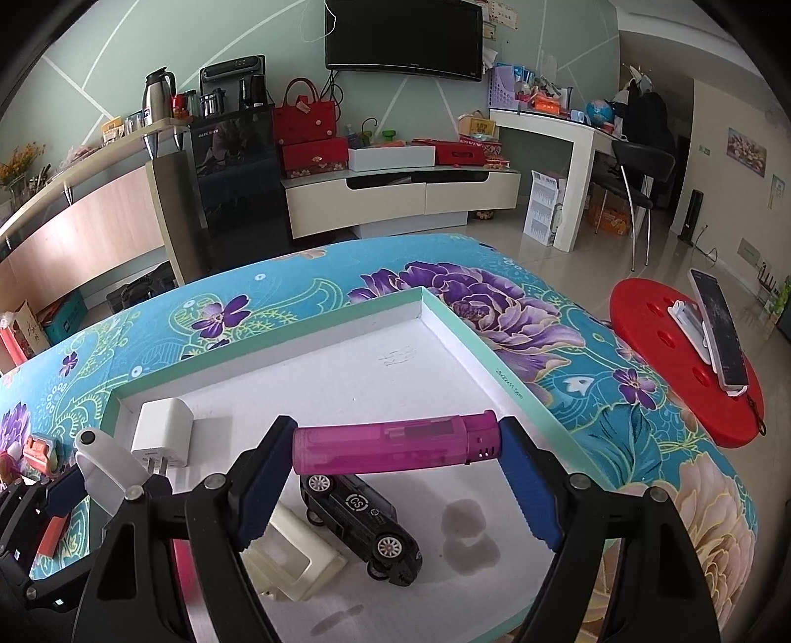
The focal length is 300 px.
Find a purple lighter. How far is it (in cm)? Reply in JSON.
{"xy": [429, 443], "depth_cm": 10.6}
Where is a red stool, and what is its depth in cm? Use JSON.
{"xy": [643, 324], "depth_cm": 26.9}
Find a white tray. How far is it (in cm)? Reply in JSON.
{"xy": [396, 355], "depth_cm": 23.3}
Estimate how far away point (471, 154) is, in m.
1.40
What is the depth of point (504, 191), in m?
1.52
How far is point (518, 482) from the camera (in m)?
0.09
